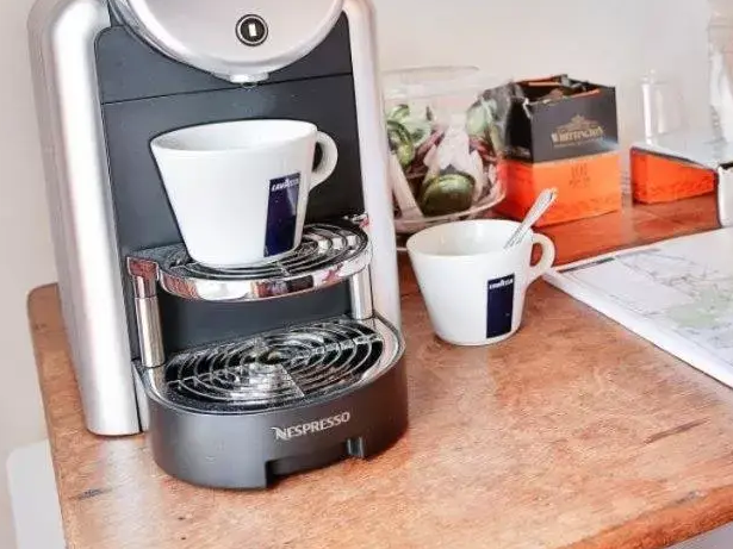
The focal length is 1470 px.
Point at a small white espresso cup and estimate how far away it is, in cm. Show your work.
Pixel: (242, 186)
Opposite edges: (173, 209), (335, 155)
Span in pixels = √((335 - 173)² + (209 - 155)²) = 171 px
True span ≈ 9.2 cm
Distance = focal length × true span / span in pixels = 1470 × 9.2 / 171 = 79.1 cm
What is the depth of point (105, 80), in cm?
81.1
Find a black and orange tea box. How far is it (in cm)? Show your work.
Pixel: (561, 149)
Opposite edges: (558, 76), (566, 220)
Span in pixels = √((566 - 558)² + (220 - 76)²) = 144 px
True span ≈ 11.2 cm
Distance = focal length × true span / span in pixels = 1470 × 11.2 / 144 = 114.3 cm
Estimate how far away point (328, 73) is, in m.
0.86
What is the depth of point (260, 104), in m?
0.85
